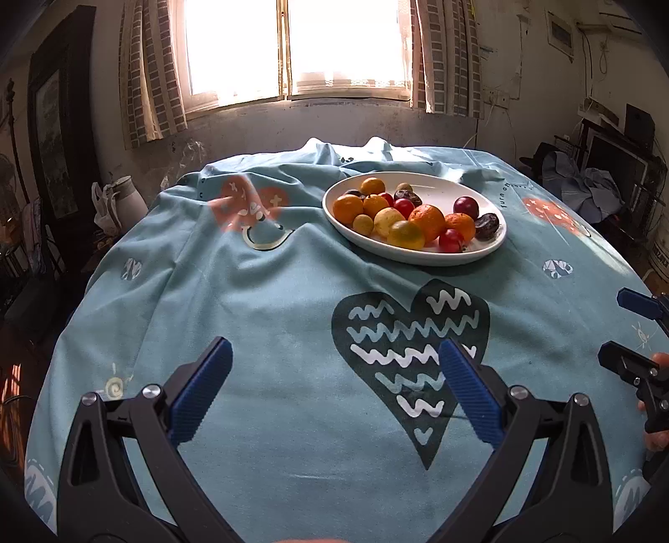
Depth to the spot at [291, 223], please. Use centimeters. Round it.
about 35cm
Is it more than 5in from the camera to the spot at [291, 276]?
yes
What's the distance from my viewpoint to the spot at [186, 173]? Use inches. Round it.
about 36in
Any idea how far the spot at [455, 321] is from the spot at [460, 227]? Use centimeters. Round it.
about 12cm
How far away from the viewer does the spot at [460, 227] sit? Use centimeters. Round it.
about 28cm
